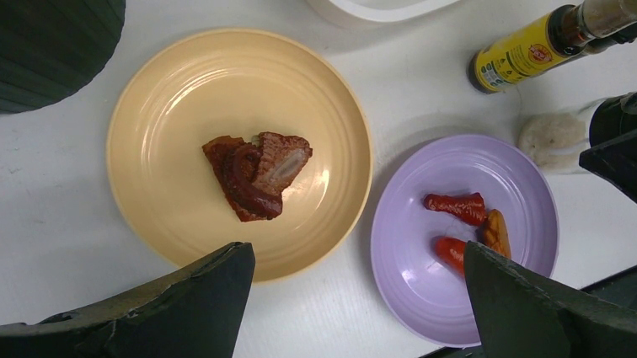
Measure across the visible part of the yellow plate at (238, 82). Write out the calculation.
Physical size ≈ 19.9 cm
Opposite edges: (110, 127), (371, 177)
Apparent size = sqrt((371 - 110)^2 + (177 - 127)^2) = 266 px
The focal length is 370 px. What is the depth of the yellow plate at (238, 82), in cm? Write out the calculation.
Depth = focal length * physical size / apparent size = 370 * 19.9 / 266 = 27.7 cm
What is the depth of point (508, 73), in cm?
31.6
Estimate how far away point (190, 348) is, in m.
0.096
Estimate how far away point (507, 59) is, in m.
0.307
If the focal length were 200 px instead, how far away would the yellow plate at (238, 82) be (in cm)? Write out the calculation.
Depth = focal length * physical size / apparent size = 200 * 19.9 / 266 = 15.0 cm
